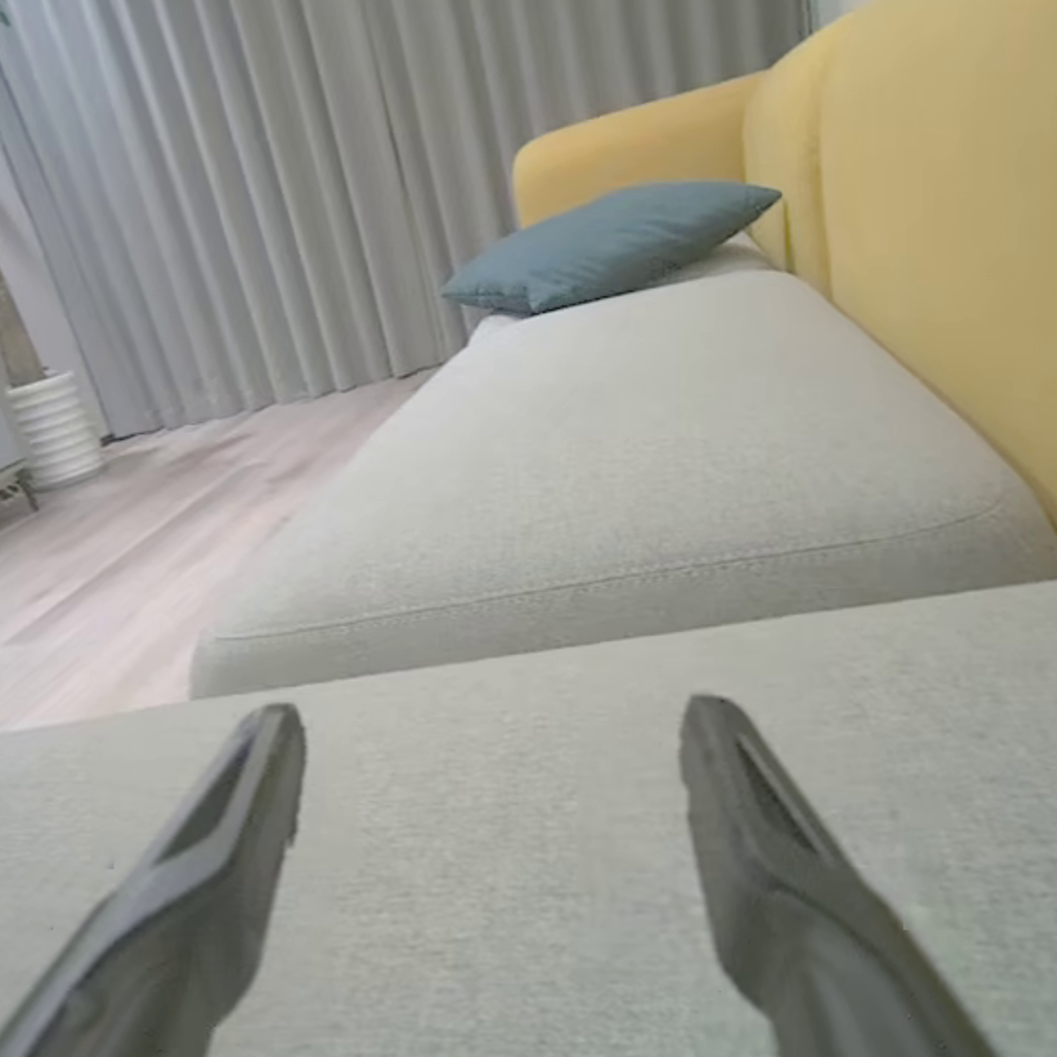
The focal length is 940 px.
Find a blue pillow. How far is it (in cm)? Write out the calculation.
Pixel: (642, 232)
Edges: (466, 305), (760, 186)
Size in the image = √((760 − 466)² + (305 − 186)²) = 317 px
Real size ≈ 54.8 cm
Depth = focal length × real size / size in the image = 940 × 54.8 / 317 = 162.5 cm
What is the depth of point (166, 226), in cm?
365.4
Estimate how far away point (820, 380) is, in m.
0.742
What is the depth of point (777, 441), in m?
0.612
